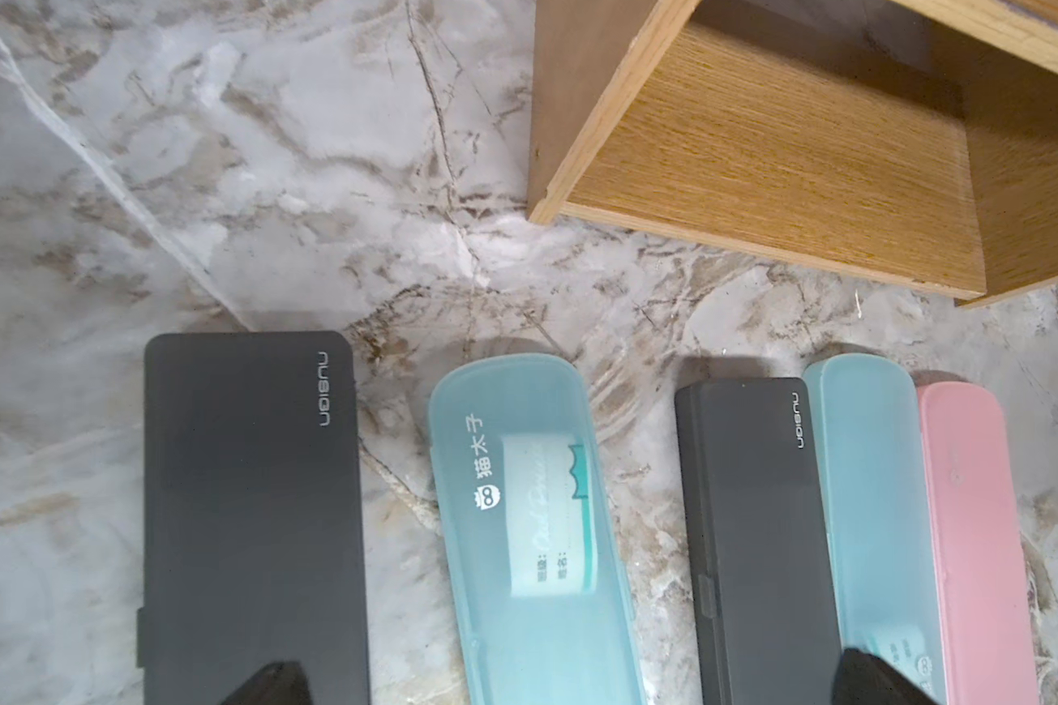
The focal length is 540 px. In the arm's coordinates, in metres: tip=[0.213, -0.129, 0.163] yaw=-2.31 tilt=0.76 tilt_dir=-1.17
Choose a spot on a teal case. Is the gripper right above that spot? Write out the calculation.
Teal case: at (541, 591)
Where the gripper would land: (439, 575)
Gap right in the picture ≈ 0.040 m
Gap up in the picture ≈ -0.005 m
Picture right, in the arm's axes = (cos(yaw), sin(yaw)) = (cos(-2.31), sin(-2.31)) = (-0.674, -0.739)
Picture up, in the arm's axes = (-sin(yaw), cos(yaw)) = (0.739, -0.674)
Move = gap right * picture right + gap up * picture up = 0.040 * (-0.674, -0.739) + (-0.005) * (0.739, -0.674) = (-0.031, -0.026) m
Target = tip + move = (0.213, -0.129) + (-0.031, -0.026) = (0.182, -0.155) m
Length of the move = sqrt((-0.031)^2 + (-0.026)^2) = 0.040 m
Lined up (within 0.02 m)? 0.040 >= 0.02, so no
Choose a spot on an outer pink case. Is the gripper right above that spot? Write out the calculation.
Outer pink case: at (979, 561)
Where the gripper would land: (439, 575)
Gap right in the picture ≈ 0.320 m
Gap up in the picture ≈ -0.005 m, ignoring height (the point only appears above the landing spot because of the viewpoint)
Picture right, in the arm's axes = (cos(yaw), sin(yaw)) = (cos(-2.31), sin(-2.31)) = (-0.674, -0.739)
Picture up, in the arm's axes = (-sin(yaw), cos(yaw)) = (0.739, -0.674)
Move = gap right * picture right + gap up * picture up = 0.320 * (-0.674, -0.739) + (-0.005) * (0.739, -0.674) = (-0.219, -0.233) m
Target = tip + move = (0.213, -0.129) + (-0.219, -0.233) = (-0.006, -0.362) m
Length of the move = sqrt((-0.219)^2 + (-0.233)^2) = 0.320 m
Lined up (within 0.02 m)? 0.320 >= 0.02, so no
